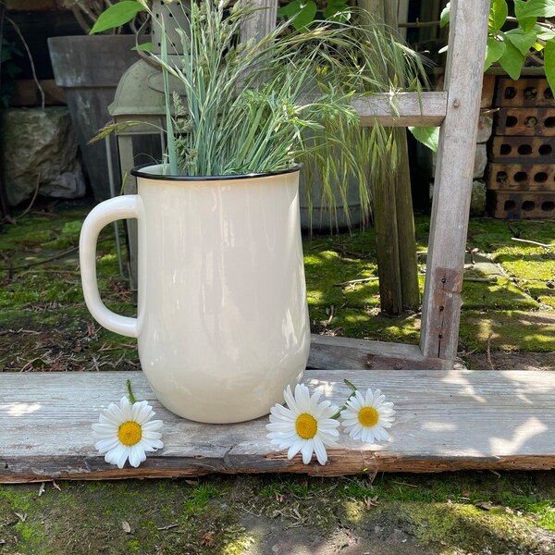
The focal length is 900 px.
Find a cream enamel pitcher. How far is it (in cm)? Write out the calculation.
Position in the image: (211, 289)
Opposite edges: (187, 178), (240, 421)
Apparent size = √((240 − 187)² + (421 − 178)²) = 249 px
Actual size ≈ 18.6 cm
Depth = focal length × actual size ÷ apparent size = 900 × 18.6 ÷ 249 = 67.2 cm
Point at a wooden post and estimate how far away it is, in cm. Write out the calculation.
Position in the image: (405, 226)
Opposite edges: (400, 128), (411, 309)
Apparent size = √((411 − 400)² + (309 − 128)²) = 181 px
Actual size ≈ 19.6 cm
Depth = focal length × actual size ÷ apparent size = 900 × 19.6 ÷ 181 = 97.5 cm
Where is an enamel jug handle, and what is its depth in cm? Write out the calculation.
Position in the image: (90, 259)
Opposite edges: (103, 326), (108, 200)
Apparent size = √((108 − 103)² + (326 − 200)²) = 126 px
Actual size ≈ 9.9 cm
Depth = focal length × actual size ÷ apparent size = 900 × 9.9 ÷ 126 = 70.7 cm
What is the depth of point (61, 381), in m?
0.78
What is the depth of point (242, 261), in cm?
66.1
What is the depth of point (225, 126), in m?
0.70
